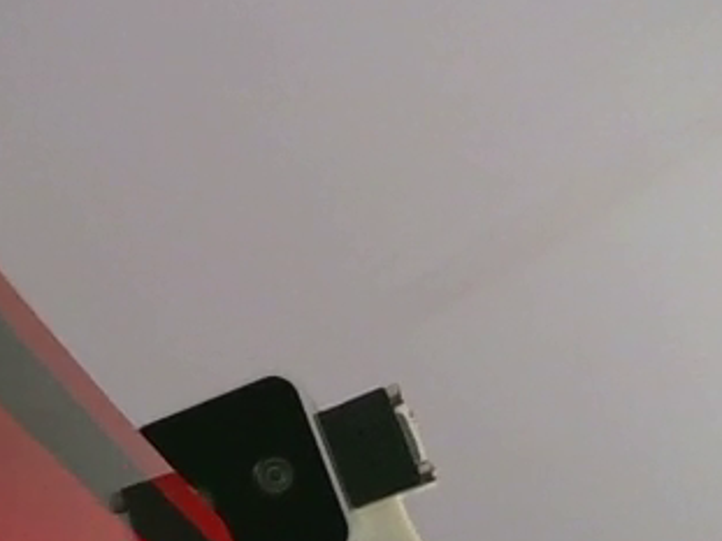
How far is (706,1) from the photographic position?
2.161 ft

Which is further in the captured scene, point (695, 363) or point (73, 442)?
point (695, 363)

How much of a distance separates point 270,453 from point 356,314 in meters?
0.451

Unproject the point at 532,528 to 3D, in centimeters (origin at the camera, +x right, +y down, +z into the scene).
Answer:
(10.2, 15.9, 63.7)

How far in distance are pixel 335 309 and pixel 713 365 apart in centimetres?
22.7

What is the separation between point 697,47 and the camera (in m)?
0.656

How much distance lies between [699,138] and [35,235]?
0.435 metres

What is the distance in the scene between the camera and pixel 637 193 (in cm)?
65.1

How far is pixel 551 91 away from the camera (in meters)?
0.663

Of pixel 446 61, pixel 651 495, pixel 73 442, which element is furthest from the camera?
pixel 446 61

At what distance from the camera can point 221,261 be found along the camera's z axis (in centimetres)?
67.4

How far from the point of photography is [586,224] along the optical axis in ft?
2.139

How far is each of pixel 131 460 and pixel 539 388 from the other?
560 mm

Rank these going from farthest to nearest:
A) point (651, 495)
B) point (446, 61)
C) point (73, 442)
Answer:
point (446, 61) → point (651, 495) → point (73, 442)

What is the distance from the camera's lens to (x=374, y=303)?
0.661 m

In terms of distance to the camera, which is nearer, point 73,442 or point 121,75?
point 73,442

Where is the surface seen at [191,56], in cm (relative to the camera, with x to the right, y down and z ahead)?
(-11.9, -14.7, 69.0)

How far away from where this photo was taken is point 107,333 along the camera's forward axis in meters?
0.677

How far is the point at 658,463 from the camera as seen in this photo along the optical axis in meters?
0.633

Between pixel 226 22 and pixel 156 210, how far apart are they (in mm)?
137

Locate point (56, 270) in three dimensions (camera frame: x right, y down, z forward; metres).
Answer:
(-0.215, 0.000, 0.685)

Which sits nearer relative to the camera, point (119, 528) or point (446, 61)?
point (119, 528)
